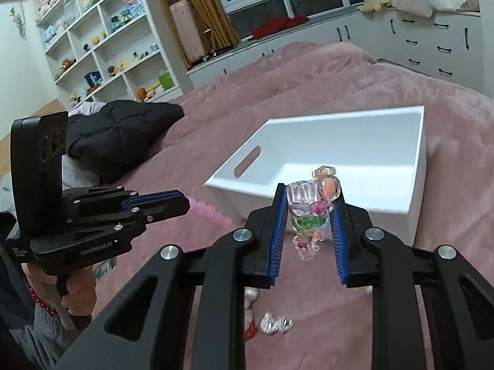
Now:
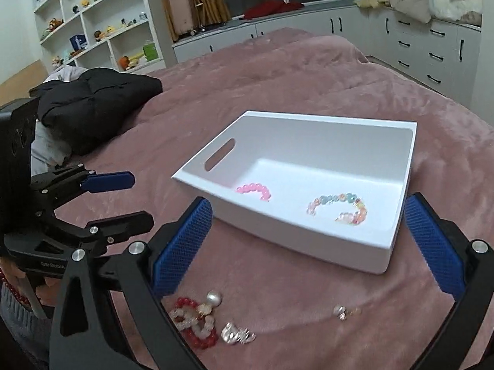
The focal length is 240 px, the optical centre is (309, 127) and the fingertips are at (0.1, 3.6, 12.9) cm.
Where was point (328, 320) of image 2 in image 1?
[363, 299]
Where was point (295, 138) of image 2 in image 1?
[315, 137]
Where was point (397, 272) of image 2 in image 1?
[423, 248]
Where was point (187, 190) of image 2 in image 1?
[220, 195]
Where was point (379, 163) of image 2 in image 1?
[393, 149]
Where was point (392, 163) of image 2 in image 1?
[405, 147]
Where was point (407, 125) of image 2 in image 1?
[415, 110]
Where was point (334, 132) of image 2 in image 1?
[349, 126]
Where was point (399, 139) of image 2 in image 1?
[409, 123]
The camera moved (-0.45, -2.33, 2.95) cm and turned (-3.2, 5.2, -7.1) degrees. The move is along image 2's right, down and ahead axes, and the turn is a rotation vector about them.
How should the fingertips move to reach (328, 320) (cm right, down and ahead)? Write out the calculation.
Match in image 1: (363, 299)
Lens distortion: too large to triangulate
Depth by eye ≈ 19.0 cm
Right of the camera ≈ 2.0 cm
Down from the camera ≈ 20.2 cm
From the fingertips = (right, down, depth) - fingertips = (2.0, 20.2, 19.0) - (0.1, 3.6, 12.9) = (1.9, 16.6, 6.1) cm
If I closed now, would that point be between the fingertips? no
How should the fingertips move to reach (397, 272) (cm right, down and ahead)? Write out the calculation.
Match in image 1: (423, 248)
Lens distortion: too large to triangulate
Depth by eye ≈ 22.1 cm
Right of the camera ≈ 9.8 cm
Down from the camera ≈ 16.4 cm
From the fingertips = (right, down, depth) - fingertips = (9.8, 16.4, 22.1) - (0.1, 3.6, 12.9) = (9.7, 12.8, 9.2) cm
If I closed now, would that point be between the fingertips? no
